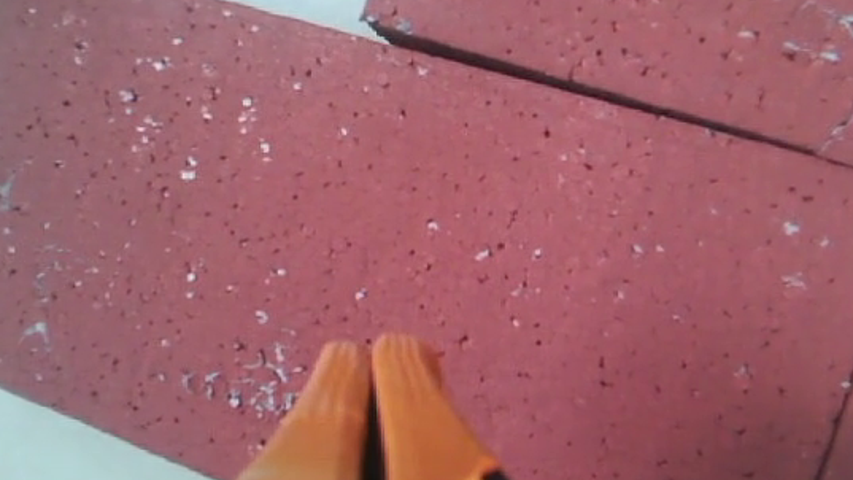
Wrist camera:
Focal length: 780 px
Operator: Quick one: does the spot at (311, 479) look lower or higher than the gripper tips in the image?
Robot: Lower
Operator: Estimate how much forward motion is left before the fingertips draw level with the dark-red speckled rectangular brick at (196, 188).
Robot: 0.091 metres
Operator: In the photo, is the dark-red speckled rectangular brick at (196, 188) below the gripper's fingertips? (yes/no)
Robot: No
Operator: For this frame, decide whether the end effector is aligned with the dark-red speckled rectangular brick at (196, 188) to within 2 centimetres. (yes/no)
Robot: No
